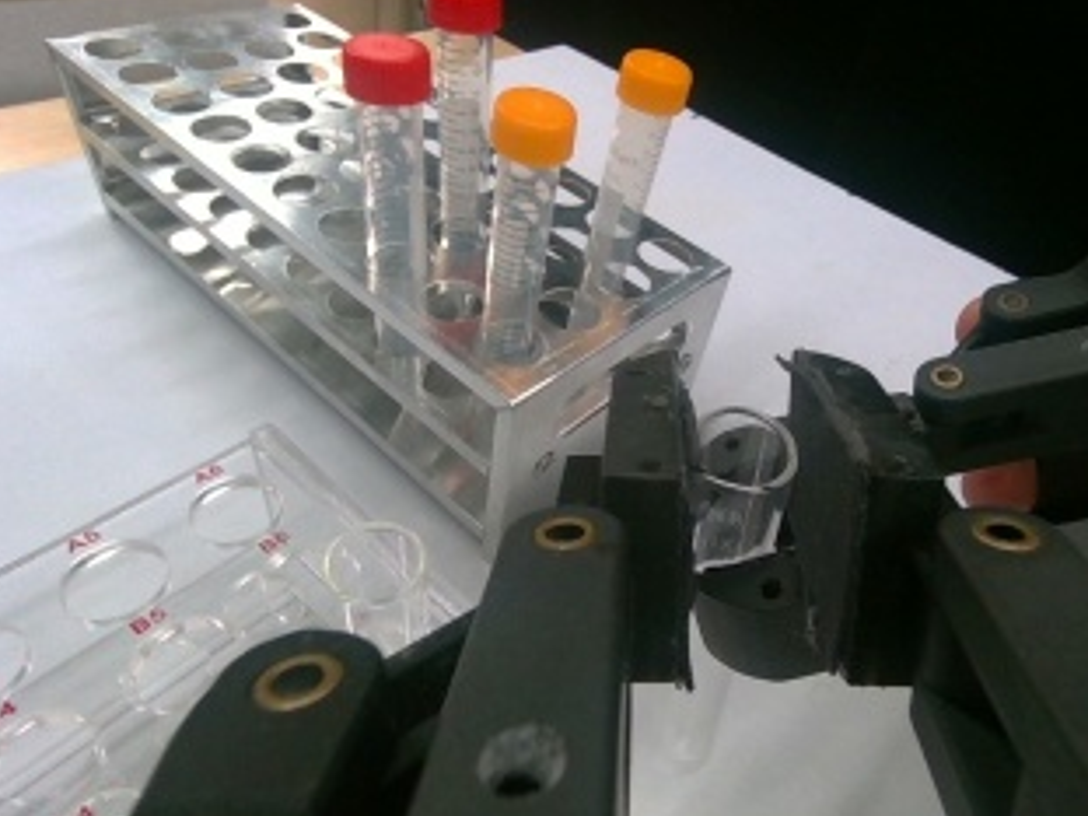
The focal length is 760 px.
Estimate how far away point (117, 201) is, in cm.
31.2
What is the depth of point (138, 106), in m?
0.25
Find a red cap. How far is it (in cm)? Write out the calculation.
Location: (386, 61)
Opposite edges: (344, 68), (428, 68)
Size in the image = 428 − 344 = 84 px
Real size ≈ 1.9 cm
Depth = focal length × real size ÷ size in the image = 760 × 1.9 ÷ 84 = 17.2 cm
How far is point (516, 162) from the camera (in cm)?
18.9
